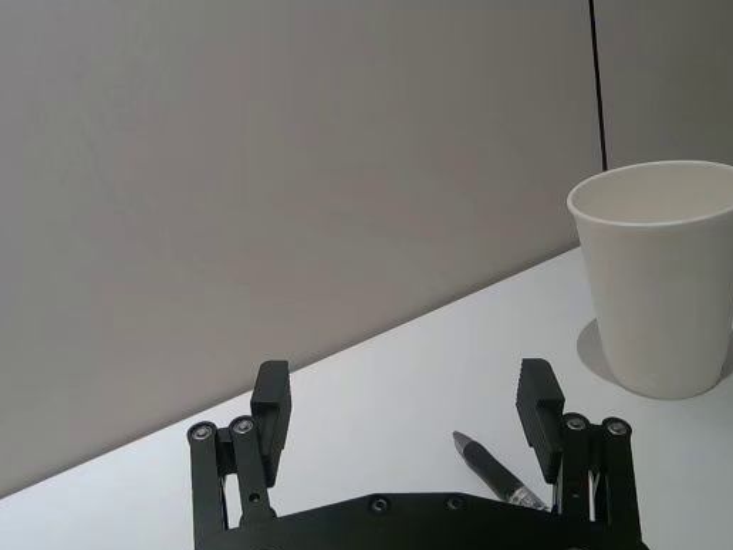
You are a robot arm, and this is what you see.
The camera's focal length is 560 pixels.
what is distance of the pen seen at (499,473) to the camera
Answer in centimetres. Leave out the unit.
27.9
From where this photo was taken, how far away is the cup seen at (665,276), in centimetres? Leave out the unit.
26.2
Q: distance between the cup seen at (665,276) and the pen seen at (499,473), in centimetres? Leave out the unit.
12.6
distance camera the spot at (220,238)
Answer in centimetres. Leave out the unit.
37.9
Estimate how far from the lens the spot at (186,300) is. Answer in centimetres. Leave out the unit.
38.5
